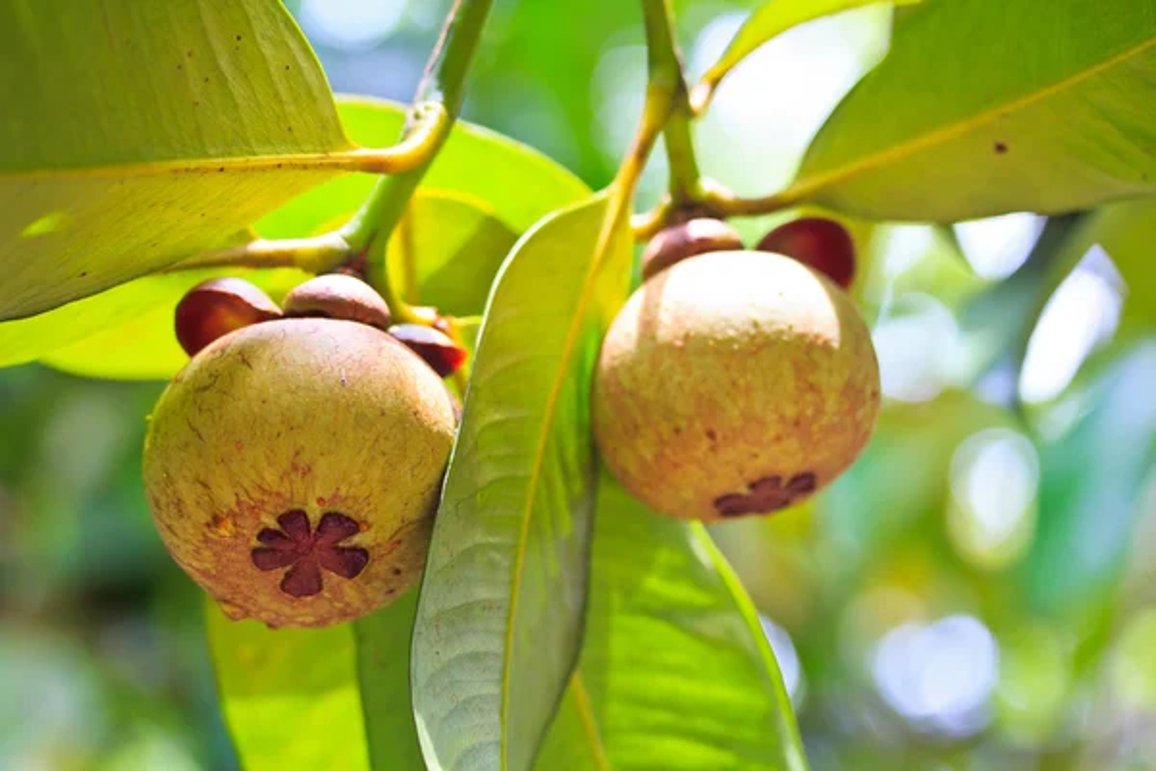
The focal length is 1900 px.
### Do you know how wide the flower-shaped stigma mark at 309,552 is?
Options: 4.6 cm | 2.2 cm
2.2 cm

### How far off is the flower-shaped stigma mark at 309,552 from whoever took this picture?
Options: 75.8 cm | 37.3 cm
37.3 cm

